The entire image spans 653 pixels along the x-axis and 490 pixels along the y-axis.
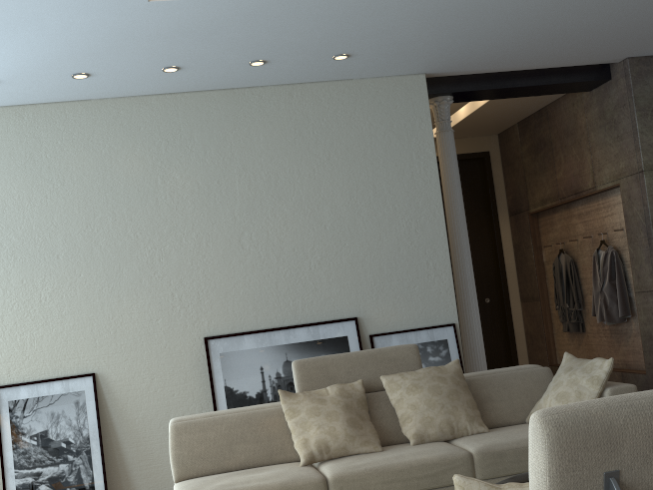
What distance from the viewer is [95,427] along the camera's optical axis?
6.33 m

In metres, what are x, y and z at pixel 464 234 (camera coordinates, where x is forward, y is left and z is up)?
(7.52, -1.17, 0.09)

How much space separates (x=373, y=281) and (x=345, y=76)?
63.3 inches

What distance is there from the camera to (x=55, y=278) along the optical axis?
21.2 ft

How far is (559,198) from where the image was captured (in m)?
8.96

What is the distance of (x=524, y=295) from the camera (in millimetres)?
10068

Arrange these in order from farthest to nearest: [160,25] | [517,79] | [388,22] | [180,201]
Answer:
[517,79] → [180,201] → [388,22] → [160,25]

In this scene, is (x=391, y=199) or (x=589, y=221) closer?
(x=391, y=199)

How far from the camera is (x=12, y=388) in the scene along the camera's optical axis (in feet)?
20.7

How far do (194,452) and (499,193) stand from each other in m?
6.28

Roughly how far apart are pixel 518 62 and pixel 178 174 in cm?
286

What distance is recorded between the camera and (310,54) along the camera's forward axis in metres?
6.23

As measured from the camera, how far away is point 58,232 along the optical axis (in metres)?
6.50

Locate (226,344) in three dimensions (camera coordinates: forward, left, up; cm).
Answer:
(661, 75, -75)

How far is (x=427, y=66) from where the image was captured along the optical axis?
22.8 feet

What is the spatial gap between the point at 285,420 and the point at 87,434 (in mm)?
1957

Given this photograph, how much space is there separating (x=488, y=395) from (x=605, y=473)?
3512 mm

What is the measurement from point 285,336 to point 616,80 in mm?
3661

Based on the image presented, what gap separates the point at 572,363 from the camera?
518 centimetres

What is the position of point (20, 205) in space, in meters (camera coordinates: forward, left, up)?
(6.48, 2.22, 0.29)

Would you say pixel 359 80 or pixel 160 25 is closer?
pixel 160 25

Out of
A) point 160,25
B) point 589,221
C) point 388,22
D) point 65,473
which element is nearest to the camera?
point 160,25

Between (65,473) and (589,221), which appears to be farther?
(589,221)
